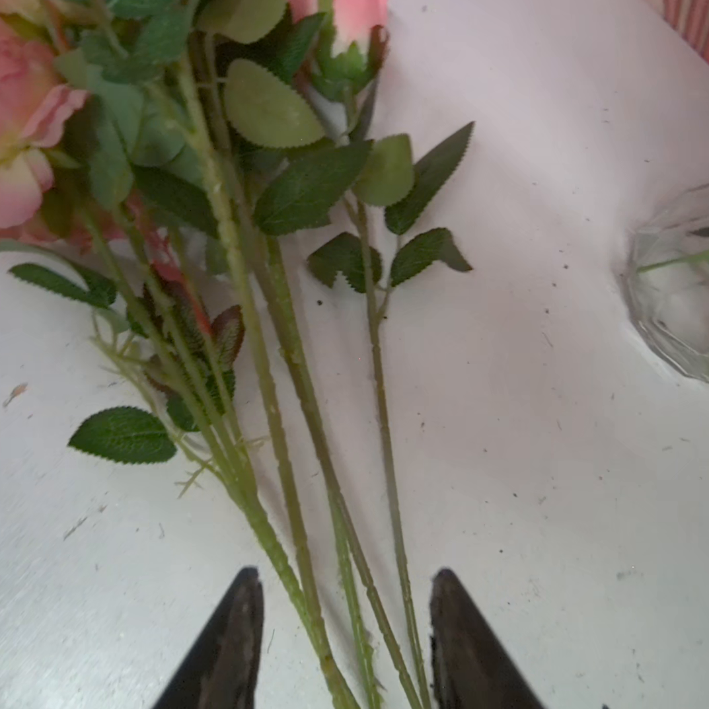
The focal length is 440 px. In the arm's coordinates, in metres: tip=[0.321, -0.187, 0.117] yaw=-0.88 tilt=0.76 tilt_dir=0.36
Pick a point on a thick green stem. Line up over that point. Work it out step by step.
Thick green stem: at (363, 222)
Where the gripper would land: (276, 530)
Error right in the image ≈ 0.040 m
Error up in the image ≈ 0.133 m
Image right, in the arm's axes = (cos(yaw), sin(yaw)) = (cos(-0.88), sin(-0.88)) = (0.637, -0.771)
Image up, in the arm's axes = (-sin(yaw), cos(yaw)) = (0.771, 0.637)
Move = error right × image right + error up × image up = 0.040 × (0.637, -0.771) + 0.133 × (0.771, 0.637) = (0.128, 0.054) m
New position = tip + move = (0.321, -0.187) + (0.128, 0.054) = (0.449, -0.133) m
Distance to move = √(0.128² + 0.054²) = 0.139 m
Lined up before the move (within 0.02 m)? 0.139 ≥ 0.02, so no
